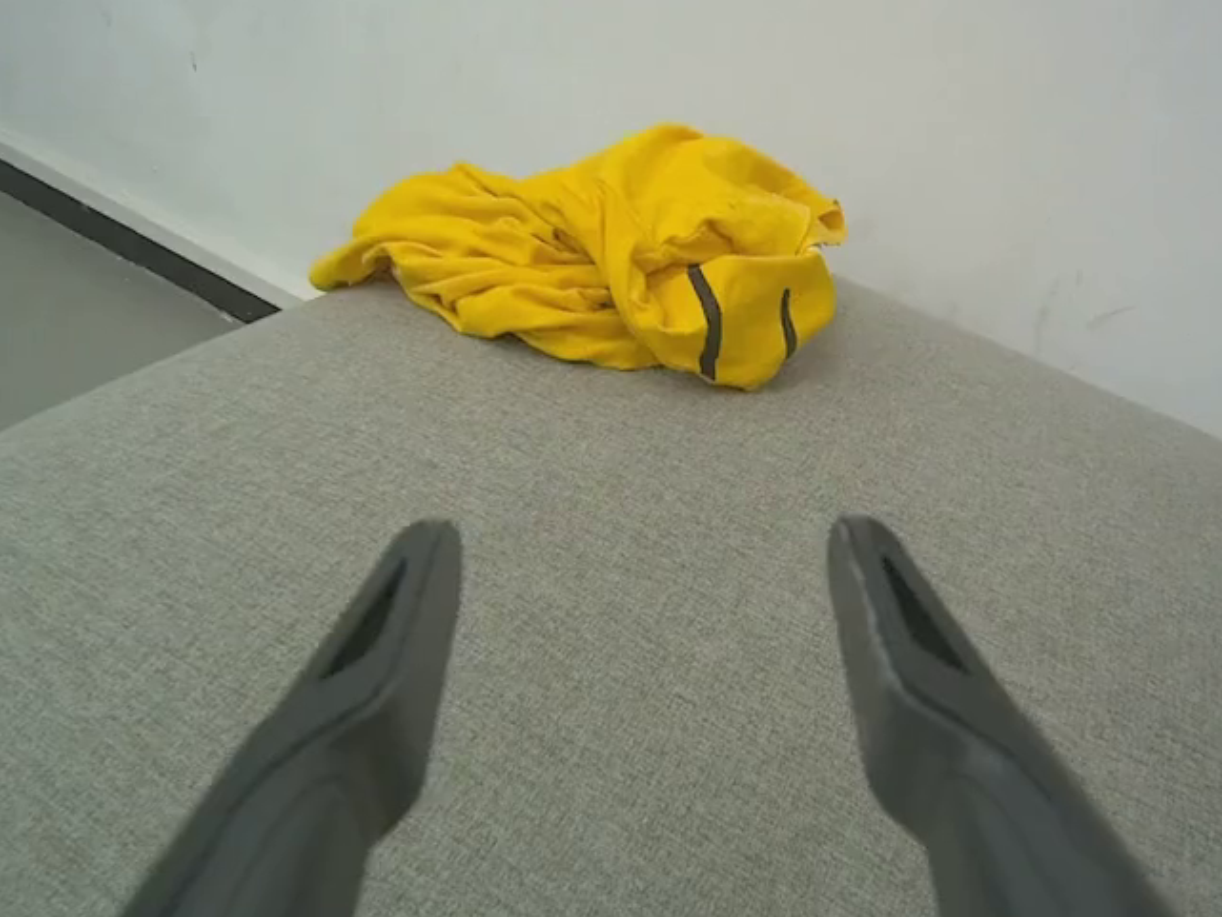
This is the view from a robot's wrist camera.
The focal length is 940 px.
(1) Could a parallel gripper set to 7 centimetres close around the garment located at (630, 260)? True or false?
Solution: false
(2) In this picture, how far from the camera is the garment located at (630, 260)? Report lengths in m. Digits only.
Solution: 0.362
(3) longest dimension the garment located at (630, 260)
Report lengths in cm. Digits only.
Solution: 21.1
